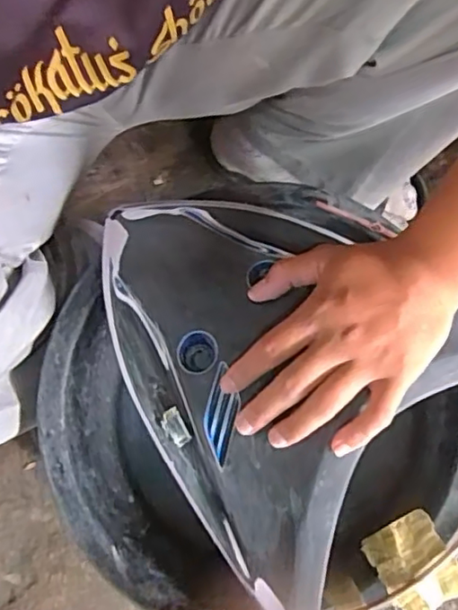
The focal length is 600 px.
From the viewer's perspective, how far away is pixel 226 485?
40.4 centimetres

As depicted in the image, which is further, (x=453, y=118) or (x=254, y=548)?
(x=453, y=118)

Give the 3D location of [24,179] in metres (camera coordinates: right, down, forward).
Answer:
(-0.142, -0.088, 0.421)

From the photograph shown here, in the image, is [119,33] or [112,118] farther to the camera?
[112,118]

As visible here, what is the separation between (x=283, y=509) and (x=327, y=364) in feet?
0.33

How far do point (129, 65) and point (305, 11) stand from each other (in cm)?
11.9

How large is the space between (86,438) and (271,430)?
167 millimetres

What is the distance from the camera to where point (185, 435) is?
420mm

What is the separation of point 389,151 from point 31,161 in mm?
289

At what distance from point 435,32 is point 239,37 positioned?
0.457 feet

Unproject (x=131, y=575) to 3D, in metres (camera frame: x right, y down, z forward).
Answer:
(-0.067, 0.189, 0.426)

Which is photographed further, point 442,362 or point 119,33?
point 442,362

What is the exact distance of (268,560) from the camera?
0.40 m

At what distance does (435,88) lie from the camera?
0.40 meters

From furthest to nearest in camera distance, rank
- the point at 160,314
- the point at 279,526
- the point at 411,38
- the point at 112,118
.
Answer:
the point at 112,118, the point at 160,314, the point at 279,526, the point at 411,38

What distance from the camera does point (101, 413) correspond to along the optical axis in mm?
511

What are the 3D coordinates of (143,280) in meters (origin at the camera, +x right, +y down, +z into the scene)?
(-0.063, -0.019, 0.448)

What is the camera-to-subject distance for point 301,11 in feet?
1.23

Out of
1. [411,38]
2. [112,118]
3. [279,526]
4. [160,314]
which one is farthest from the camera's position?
[112,118]

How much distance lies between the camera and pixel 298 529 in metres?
0.38

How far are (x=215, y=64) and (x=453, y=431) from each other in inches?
13.01

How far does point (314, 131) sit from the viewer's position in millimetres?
506

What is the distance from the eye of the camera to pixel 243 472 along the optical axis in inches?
15.75
